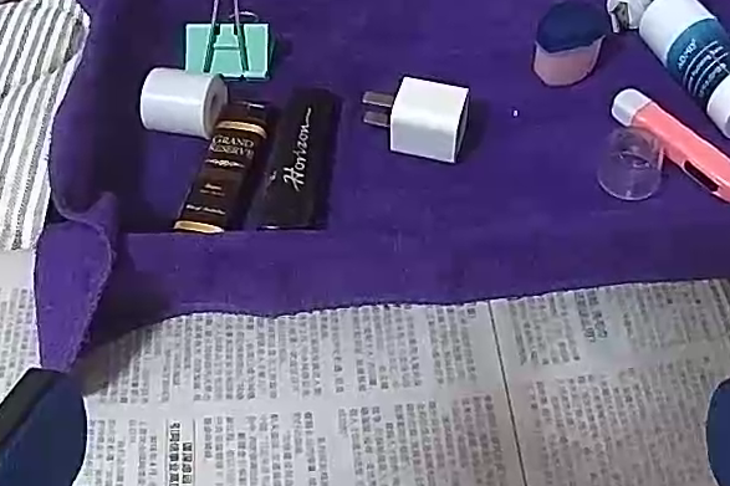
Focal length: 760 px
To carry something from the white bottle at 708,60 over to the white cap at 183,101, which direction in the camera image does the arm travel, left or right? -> left
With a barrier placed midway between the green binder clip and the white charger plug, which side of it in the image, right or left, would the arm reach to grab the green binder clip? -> left
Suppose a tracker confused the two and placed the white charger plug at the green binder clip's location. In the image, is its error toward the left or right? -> left
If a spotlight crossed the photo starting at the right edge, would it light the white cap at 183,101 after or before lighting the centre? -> after
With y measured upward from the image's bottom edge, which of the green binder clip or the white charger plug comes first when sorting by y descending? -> the green binder clip
